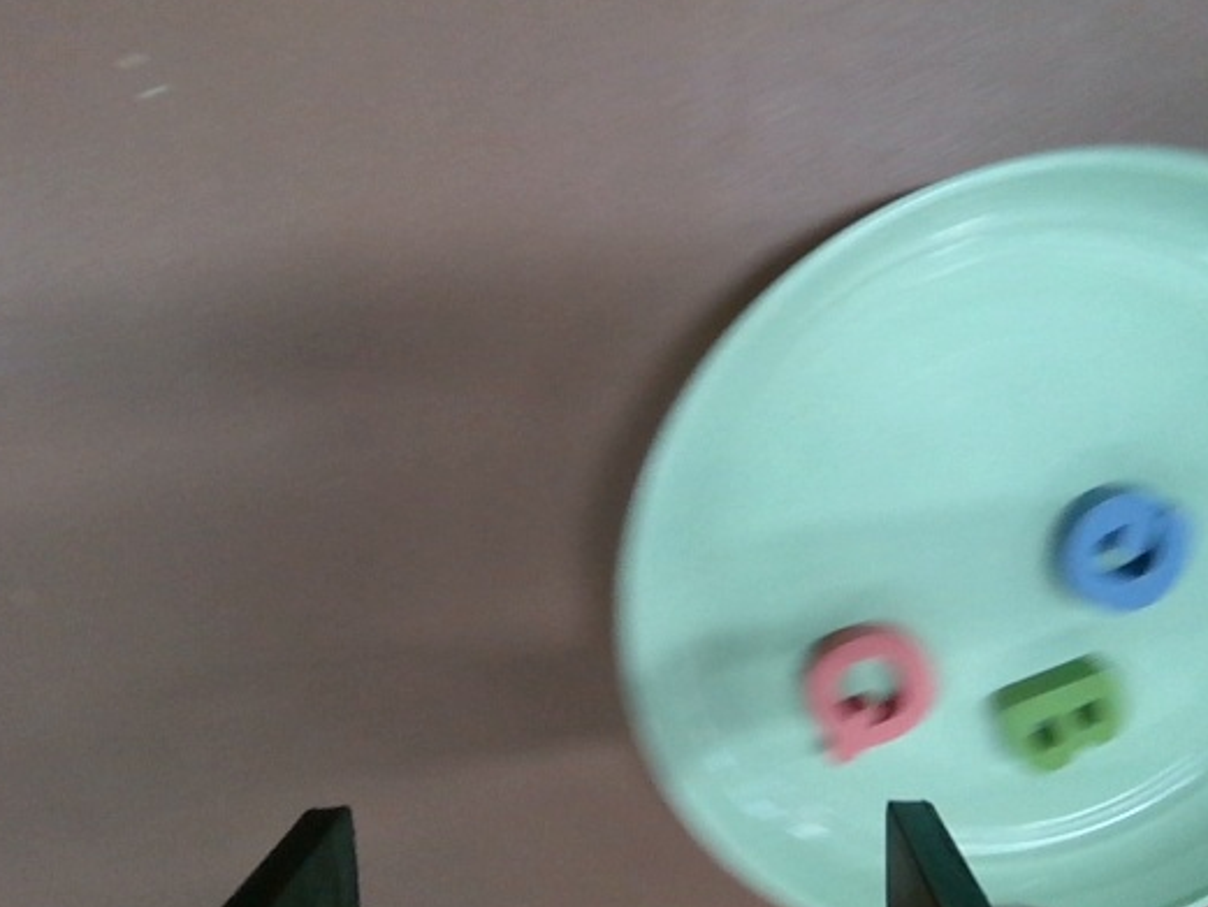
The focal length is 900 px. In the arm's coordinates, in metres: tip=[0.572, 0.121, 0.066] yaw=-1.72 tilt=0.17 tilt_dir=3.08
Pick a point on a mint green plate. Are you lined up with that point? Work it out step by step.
Mint green plate: at (1053, 325)
Spot straight below the gripper: (627, 700)
Offset right in the image ≈ 0.100 m
Offset up in the image ≈ 0.081 m
Image right, in the arm's axes = (cos(yaw), sin(yaw)) = (cos(-1.72), sin(-1.72)) = (-0.149, -0.989)
Image up, in the arm's axes = (-sin(yaw), cos(yaw)) = (0.989, -0.149)
Move = offset right × image right + offset up × image up = 0.100 × (-0.149, -0.989) + 0.081 × (0.989, -0.149) = (0.065, -0.111) m
New position = tip + move = (0.572, 0.121) + (0.065, -0.111) = (0.637, 0.010) m
Distance to move = √(0.065² + (-0.111)²) = 0.129 m
Lined up (within 0.02 m)? 0.129 ≥ 0.02, so no
